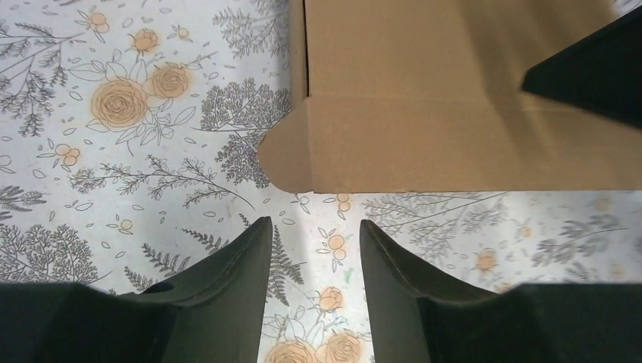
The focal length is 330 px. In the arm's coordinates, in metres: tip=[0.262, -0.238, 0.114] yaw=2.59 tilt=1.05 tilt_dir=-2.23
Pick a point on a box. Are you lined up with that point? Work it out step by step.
Box: at (413, 119)
Spot straight below the gripper: (294, 232)
Error right in the picture ≈ 0.062 m
Error up in the picture ≈ 0.066 m
Picture right, in the arm's axes = (cos(yaw), sin(yaw)) = (cos(2.59), sin(2.59)) = (-0.852, 0.524)
Picture up, in the arm's axes = (-sin(yaw), cos(yaw)) = (-0.524, -0.852)
Move = error right × picture right + error up × picture up = 0.062 × (-0.852, 0.524) + 0.066 × (-0.524, -0.852) = (-0.087, -0.024) m
New position = tip + move = (0.262, -0.238) + (-0.087, -0.024) = (0.175, -0.262) m
Length of the move = √((-0.087)² + (-0.024)²) = 0.090 m
Lined up (within 0.02 m)? 0.090 ≥ 0.02, so no
